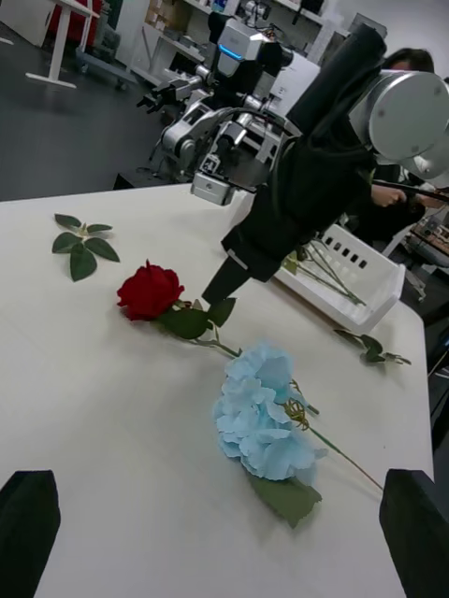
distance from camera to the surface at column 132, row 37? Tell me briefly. Somewhere near 6.00 m.
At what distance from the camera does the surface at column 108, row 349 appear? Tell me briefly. Around 0.41 m.
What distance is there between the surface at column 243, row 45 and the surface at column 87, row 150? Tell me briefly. Approximately 1.63 m.
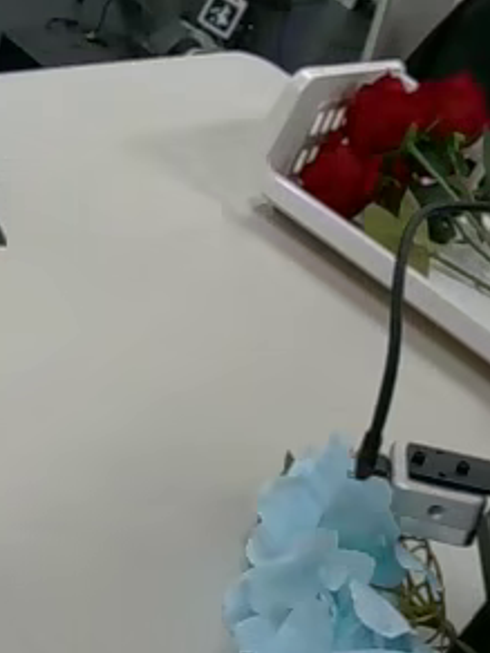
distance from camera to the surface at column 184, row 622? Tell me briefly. Somewhere near 0.39 m.
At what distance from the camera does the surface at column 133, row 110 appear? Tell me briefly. Around 0.82 m.
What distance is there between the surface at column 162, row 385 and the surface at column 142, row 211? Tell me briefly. Approximately 0.20 m.
